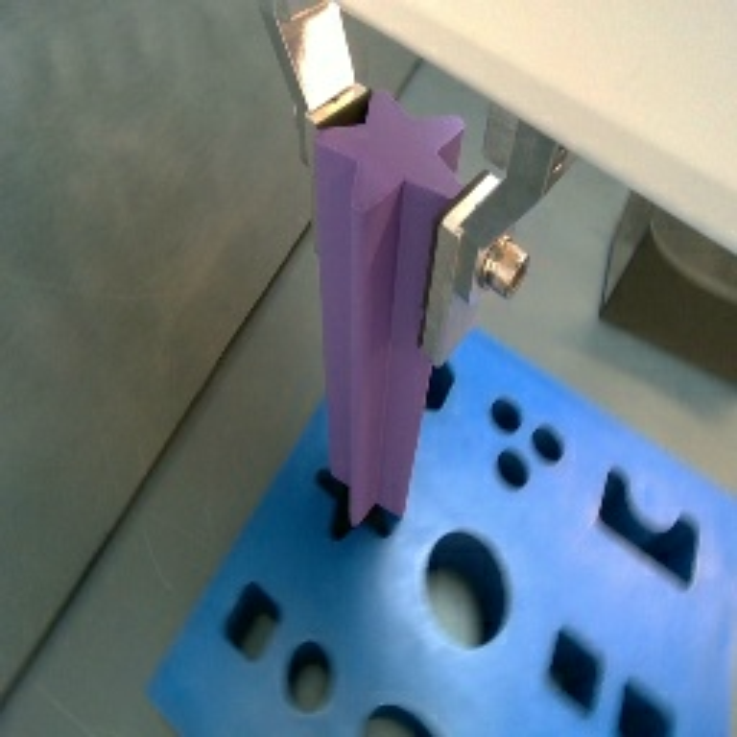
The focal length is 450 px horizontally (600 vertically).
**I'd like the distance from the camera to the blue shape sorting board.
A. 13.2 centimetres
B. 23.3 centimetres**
B

